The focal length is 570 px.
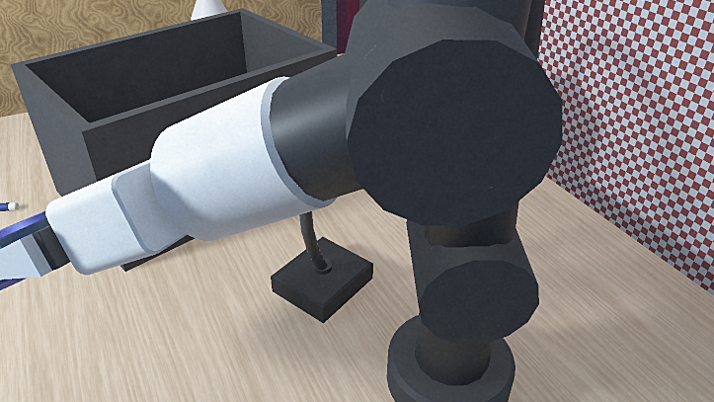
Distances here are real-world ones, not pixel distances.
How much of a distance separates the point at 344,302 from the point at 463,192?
361 millimetres

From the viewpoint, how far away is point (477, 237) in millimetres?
365

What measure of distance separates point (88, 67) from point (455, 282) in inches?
20.89

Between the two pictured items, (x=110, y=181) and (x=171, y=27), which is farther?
(x=171, y=27)

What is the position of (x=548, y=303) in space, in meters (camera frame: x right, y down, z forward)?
(0.194, 0.104, 0.577)

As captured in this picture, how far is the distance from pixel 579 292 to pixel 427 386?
226mm

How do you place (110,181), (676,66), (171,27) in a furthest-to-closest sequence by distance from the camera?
(171,27)
(676,66)
(110,181)

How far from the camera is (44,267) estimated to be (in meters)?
0.298

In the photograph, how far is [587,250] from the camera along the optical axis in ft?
2.112

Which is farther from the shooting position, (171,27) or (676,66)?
(171,27)

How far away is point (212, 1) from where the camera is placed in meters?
0.860

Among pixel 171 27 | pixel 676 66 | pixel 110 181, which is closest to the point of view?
pixel 110 181

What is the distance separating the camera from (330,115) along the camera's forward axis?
0.241m

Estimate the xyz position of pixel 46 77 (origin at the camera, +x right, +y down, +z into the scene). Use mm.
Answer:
(-351, -140, 647)

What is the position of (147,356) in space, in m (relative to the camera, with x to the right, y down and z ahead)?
(-0.190, 0.141, 0.521)

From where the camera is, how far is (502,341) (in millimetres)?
493

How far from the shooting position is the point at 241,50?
2.648 feet

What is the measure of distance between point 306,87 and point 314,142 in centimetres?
2.6

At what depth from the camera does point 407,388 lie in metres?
0.456

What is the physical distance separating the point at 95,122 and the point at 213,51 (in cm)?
29.2

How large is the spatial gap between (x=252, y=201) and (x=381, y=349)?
0.300 m

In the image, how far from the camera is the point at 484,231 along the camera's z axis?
0.362m
